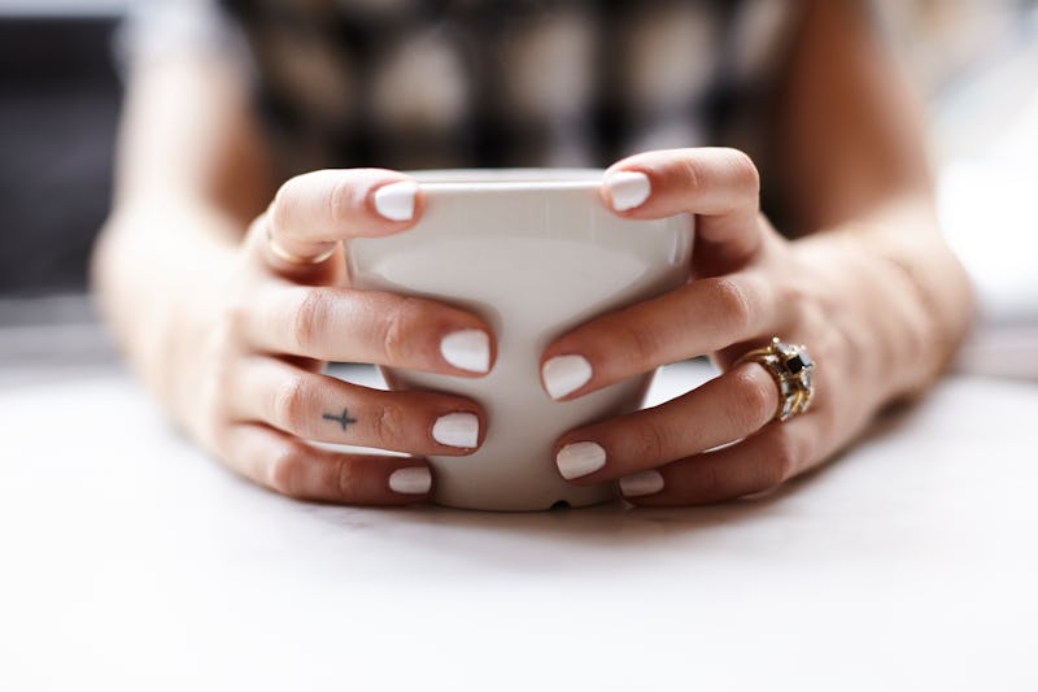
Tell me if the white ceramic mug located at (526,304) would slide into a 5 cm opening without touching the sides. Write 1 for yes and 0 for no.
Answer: 0
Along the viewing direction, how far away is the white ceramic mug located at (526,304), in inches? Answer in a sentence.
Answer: The white ceramic mug located at (526,304) appears at a camera distance of 14.7 in.
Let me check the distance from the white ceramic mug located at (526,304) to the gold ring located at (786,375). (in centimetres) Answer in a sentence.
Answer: The 3D distance between the white ceramic mug located at (526,304) and the gold ring located at (786,375) comes to 9.1 cm.
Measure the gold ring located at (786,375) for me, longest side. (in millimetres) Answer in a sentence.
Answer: From one end to the other, the gold ring located at (786,375) is roughly 22 mm.
